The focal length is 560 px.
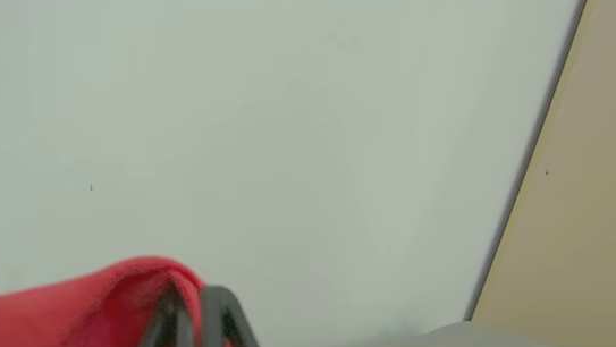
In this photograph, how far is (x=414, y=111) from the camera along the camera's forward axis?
1.14m

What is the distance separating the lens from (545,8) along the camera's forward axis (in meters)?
1.53

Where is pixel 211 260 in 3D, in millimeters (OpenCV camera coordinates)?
(-139, 124, 793)

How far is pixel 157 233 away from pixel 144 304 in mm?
633

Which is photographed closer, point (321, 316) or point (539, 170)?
point (321, 316)

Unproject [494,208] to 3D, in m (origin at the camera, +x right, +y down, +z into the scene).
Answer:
(0.496, 0.101, 1.656)

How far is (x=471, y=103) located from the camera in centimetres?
132.6

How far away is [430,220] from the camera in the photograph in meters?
1.33

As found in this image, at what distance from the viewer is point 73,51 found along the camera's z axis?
1.831ft

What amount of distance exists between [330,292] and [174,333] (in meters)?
1.00

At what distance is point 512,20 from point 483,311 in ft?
2.37

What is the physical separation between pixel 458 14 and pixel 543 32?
1.681 feet

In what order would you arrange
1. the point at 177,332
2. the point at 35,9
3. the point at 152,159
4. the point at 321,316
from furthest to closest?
the point at 321,316 > the point at 152,159 > the point at 35,9 > the point at 177,332

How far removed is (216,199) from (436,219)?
71.5cm

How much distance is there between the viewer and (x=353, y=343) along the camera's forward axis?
46.59 inches

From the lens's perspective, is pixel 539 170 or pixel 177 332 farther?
pixel 539 170

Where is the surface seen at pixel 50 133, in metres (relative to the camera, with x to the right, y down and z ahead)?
(-0.269, -0.047, 0.552)

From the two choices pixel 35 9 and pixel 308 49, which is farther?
pixel 308 49

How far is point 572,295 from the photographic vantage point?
58.38 inches

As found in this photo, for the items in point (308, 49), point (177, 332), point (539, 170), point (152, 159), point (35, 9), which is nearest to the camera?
point (177, 332)

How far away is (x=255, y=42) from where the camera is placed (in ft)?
2.51

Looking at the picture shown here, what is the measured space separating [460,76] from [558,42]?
1.870 ft

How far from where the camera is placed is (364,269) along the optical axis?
114.5 cm
